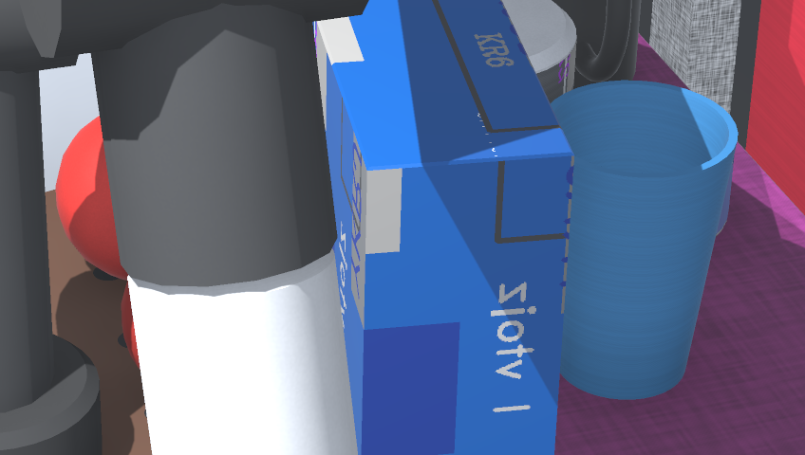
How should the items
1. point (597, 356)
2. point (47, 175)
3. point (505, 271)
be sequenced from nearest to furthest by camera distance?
point (505, 271) < point (597, 356) < point (47, 175)

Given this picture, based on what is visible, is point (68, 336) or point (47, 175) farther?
point (47, 175)

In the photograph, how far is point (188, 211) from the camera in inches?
19.64

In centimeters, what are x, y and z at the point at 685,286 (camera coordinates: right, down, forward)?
(9.8, 2.0, 93.4)

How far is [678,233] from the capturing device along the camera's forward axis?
0.92m

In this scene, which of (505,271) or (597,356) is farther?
(597,356)

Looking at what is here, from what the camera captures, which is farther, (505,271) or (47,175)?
(47,175)

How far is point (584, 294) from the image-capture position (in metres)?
0.94

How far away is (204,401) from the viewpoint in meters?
0.51

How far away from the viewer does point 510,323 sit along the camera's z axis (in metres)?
0.80

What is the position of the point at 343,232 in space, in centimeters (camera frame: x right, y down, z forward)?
(-1.8, 0.2, 81.7)

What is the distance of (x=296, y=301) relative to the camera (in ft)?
1.67

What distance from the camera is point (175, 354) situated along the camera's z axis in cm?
51.1

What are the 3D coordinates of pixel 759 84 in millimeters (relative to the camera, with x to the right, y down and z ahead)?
(215, -86, 1632)

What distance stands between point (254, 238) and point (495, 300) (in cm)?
29.9

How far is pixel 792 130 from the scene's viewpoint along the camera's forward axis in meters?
1.60

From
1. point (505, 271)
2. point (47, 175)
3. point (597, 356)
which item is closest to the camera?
point (505, 271)

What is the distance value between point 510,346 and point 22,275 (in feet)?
0.54

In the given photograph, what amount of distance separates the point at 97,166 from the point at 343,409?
1.535ft

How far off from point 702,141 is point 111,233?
214 millimetres

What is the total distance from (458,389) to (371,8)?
0.12 metres

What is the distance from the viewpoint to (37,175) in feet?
2.79

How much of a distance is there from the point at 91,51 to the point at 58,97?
1.842 feet
